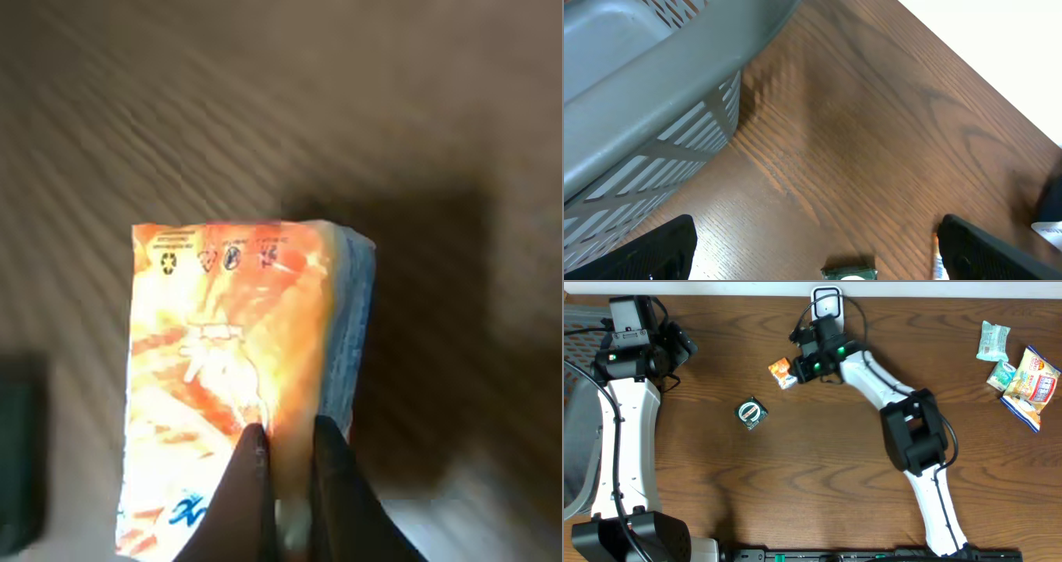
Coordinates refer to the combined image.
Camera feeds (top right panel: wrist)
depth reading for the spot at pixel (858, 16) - 396 millimetres.
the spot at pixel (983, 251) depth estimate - 67 millimetres.
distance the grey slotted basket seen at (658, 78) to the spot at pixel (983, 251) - 109 millimetres.
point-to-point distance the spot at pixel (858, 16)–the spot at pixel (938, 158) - 251 millimetres.
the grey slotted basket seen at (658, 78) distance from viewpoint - 81 millimetres.
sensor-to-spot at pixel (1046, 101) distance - 382 millimetres.
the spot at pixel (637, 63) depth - 80 millimetres.
